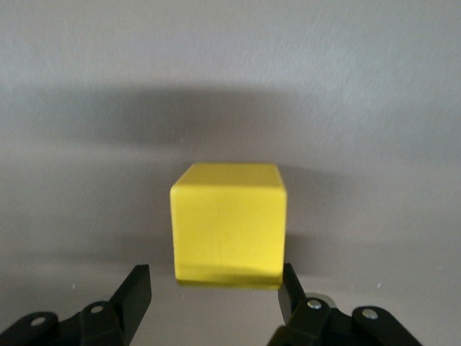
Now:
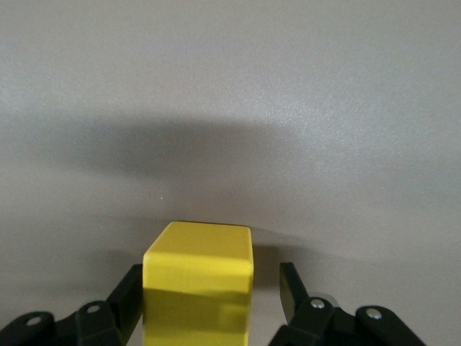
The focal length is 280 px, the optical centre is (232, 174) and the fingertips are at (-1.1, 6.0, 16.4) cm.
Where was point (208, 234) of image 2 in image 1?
[234, 171]
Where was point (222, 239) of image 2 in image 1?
[249, 173]
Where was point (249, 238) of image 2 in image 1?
[277, 171]
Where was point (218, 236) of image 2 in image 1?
[244, 171]
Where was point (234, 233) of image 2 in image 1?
[260, 168]
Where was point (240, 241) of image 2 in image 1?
[268, 173]
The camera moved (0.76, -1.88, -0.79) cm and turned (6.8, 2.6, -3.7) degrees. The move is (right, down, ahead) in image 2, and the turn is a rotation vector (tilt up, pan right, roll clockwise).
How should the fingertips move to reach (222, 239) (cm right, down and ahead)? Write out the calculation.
Same point in image 1: (249, 173)
Lens distortion: small
With the camera's turn undone = (249, 173) rotated by (-6.8, -2.6, 3.7) degrees = (235, 207)
Disparity in y = 207 - 239 = -32 px
Pixels from centre = 207 - 174 = 33 px
Depth = (focal length * move down - pixels from centre * move ahead) / disparity = (280 * (-1.88) - 33 * (-0.79)) / (-32) = (-526.4 - (-26.07)) / (-32) = -500.33 / (-32) = 15.6 cm
Right of the camera = (x - centre x) * depth / focal length = (222 - 232) * 15.6 / 280 = -0.6 cm
Down from the camera = (y - centre y) * depth / focal length = (239 - 174) * 15.6 / 280 = 3.6 cm
From the fingertips = (right, down, depth) - fingertips = (-0.6, 3.6, 15.6) - (-1.1, 6.0, 16.4) = (0.5, -2.4, -0.8) cm
Between the fingers? no
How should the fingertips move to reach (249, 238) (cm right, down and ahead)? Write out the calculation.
Same point in image 1: (277, 171)
Lens distortion: small
With the camera's turn undone = (277, 171) rotated by (-6.8, -2.6, 3.7) degrees = (263, 207)
Disparity in y = 207 - 238 = -31 px
Pixels from centre = 207 - 174 = 33 px
Depth = (focal length * move down - pixels from centre * move ahead) / disparity = (280 * (-1.88) - 33 * (-0.79)) / (-31) = (-526.4 - (-26.07)) / (-31) = -500.33 / (-31) = 16.1 cm
Right of the camera = (x - centre x) * depth / focal length = (249 - 232) * 16.1 / 280 = 1.0 cm
Down from the camera = (y - centre y) * depth / focal length = (238 - 174) * 16.1 / 280 = 3.7 cm
From the fingertips = (right, down, depth) - fingertips = (1.0, 3.7, 16.1) - (-1.1, 6.0, 16.4) = (2.1, -2.3, -0.3) cm
Between the fingers? no
